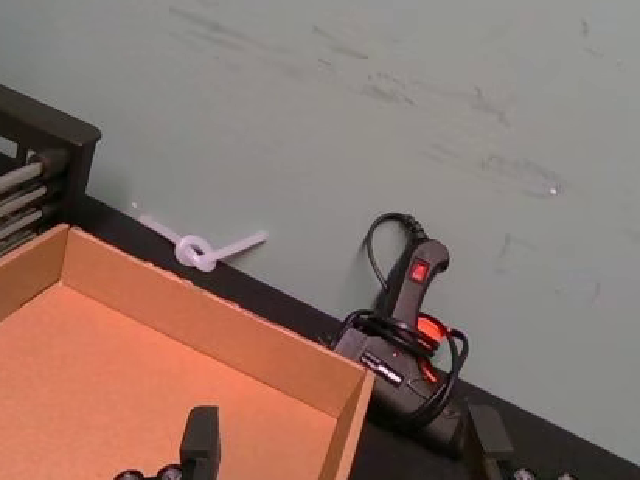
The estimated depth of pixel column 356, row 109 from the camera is 15 in.
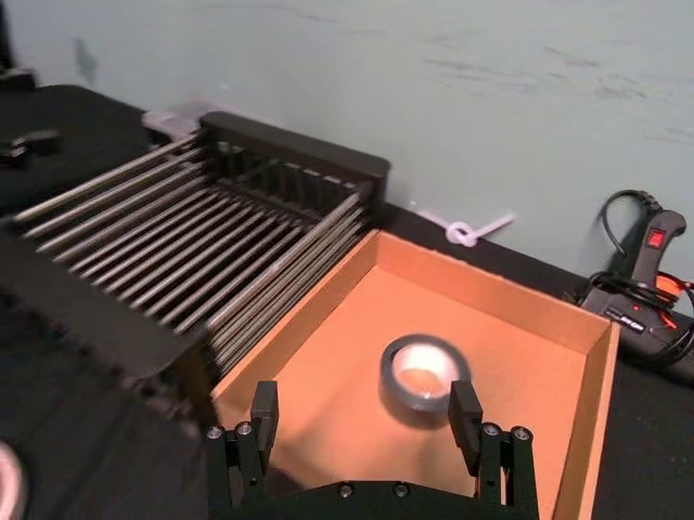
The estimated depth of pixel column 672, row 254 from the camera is 13 in.
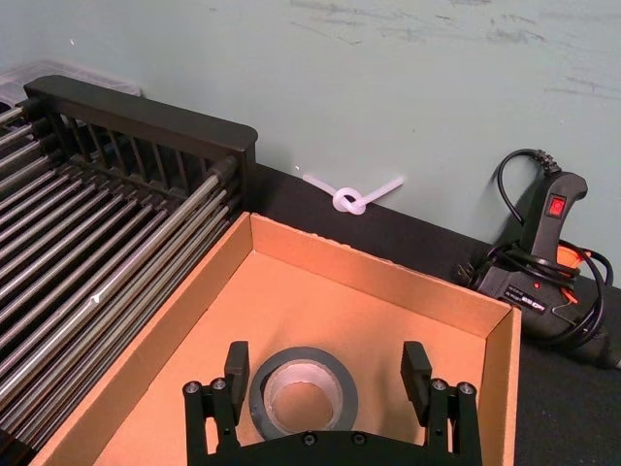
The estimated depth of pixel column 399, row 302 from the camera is 11 in.
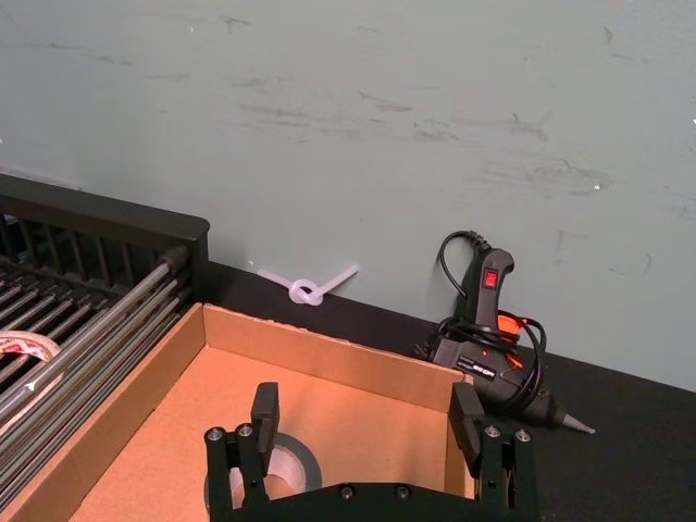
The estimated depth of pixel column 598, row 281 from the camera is 13 in.
